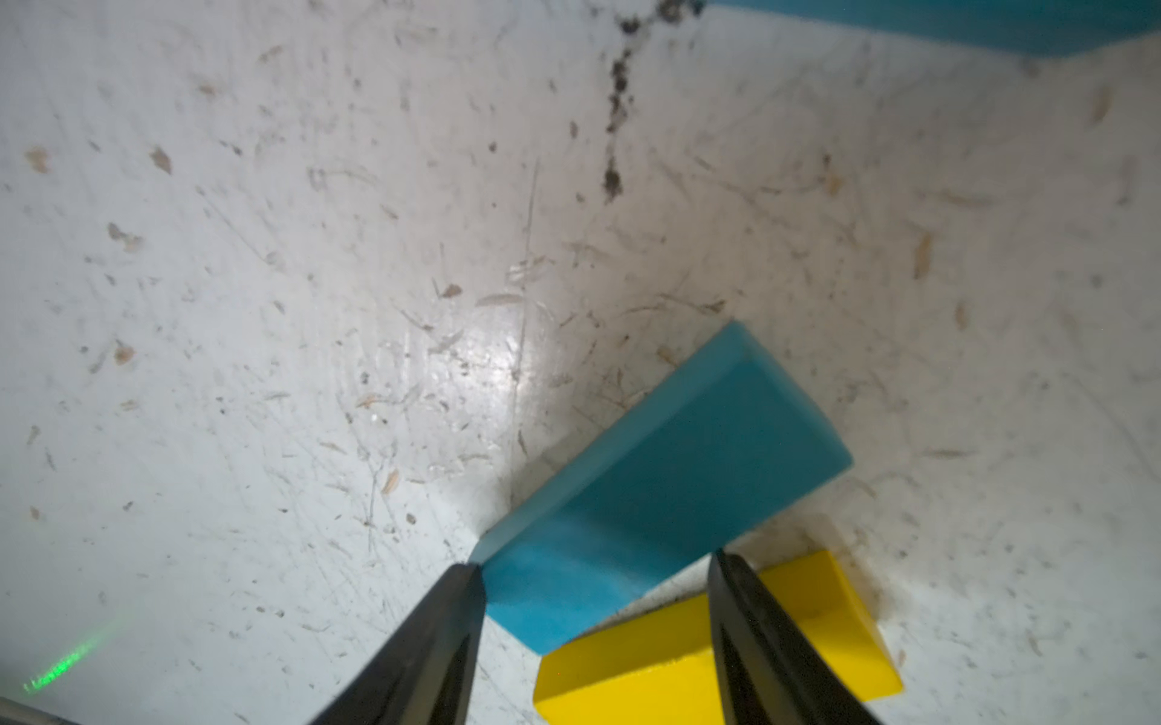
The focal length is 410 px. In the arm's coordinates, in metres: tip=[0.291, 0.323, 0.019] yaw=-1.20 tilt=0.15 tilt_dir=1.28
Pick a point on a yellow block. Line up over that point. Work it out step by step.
Yellow block: at (635, 673)
Spot straight below the gripper: (584, 580)
Offset right in the image ≈ 0.013 m
Offset up in the image ≈ -0.029 m
Image right, in the arm's axes = (cos(yaw), sin(yaw)) = (cos(-1.20), sin(-1.20)) = (0.362, -0.932)
Image up, in the arm's axes = (-sin(yaw), cos(yaw)) = (0.932, 0.362)
Move = offset right × image right + offset up × image up = 0.013 × (0.362, -0.932) + (-0.029) × (0.932, 0.362) = (-0.022, -0.023) m
Target = tip + move = (0.291, 0.323) + (-0.022, -0.023) = (0.269, 0.300) m
Distance to move = √((-0.022)² + (-0.023)²) = 0.032 m
Lined up before moving (within 0.02 m)? 0.032 ≥ 0.02, so no
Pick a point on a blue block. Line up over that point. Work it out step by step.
Blue block: at (618, 524)
Spot straight below the gripper: (584, 580)
Offset right in the image ≈ 0.007 m
Offset up in the image ≈ 0.018 m
Image right, in the arm's axes = (cos(yaw), sin(yaw)) = (cos(-1.20), sin(-1.20)) = (0.362, -0.932)
Image up, in the arm's axes = (-sin(yaw), cos(yaw)) = (0.932, 0.362)
Move = offset right × image right + offset up × image up = 0.007 × (0.362, -0.932) + 0.018 × (0.932, 0.362) = (0.019, 0.000) m
Target = tip + move = (0.291, 0.323) + (0.019, 0.000) = (0.310, 0.323) m
Distance to move = √(0.019² + 0.000²) = 0.019 m
Lined up before moving (within 0.02 m)? 0.019 < 0.02, so yes
